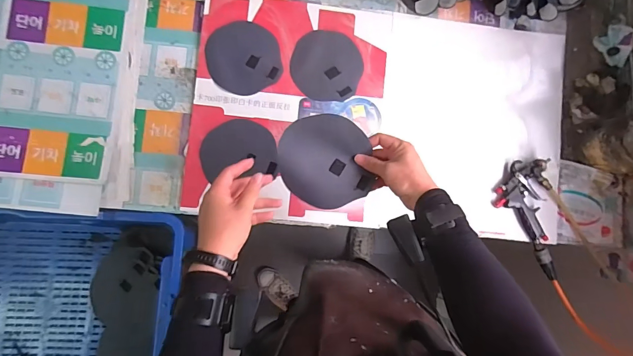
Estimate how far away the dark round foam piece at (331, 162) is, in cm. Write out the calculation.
Opposite edges: (277, 153), (371, 153)
Physical size ≈ 14.7 cm
Size in the image = 371 − 277 = 94 px
Focal length ≈ 360 px
Depth = focal length × physical size ÷ size in the image = 360 × 14.7 ÷ 94 = 56.3 cm
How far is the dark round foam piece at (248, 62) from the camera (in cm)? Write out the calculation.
Opposite edges: (205, 58), (280, 58)
Physical size ≈ 15.7 cm
Size in the image = 280 − 205 = 75 px
Depth = focal length × physical size ÷ size in the image = 360 × 15.7 ÷ 75 = 75.4 cm
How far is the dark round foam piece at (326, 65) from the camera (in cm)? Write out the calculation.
Opposite edges: (289, 65), (363, 65)
Physical size ≈ 15.6 cm
Size in the image = 363 − 289 = 74 px
Depth = focal length × physical size ÷ size in the image = 360 × 15.6 ÷ 74 = 75.9 cm
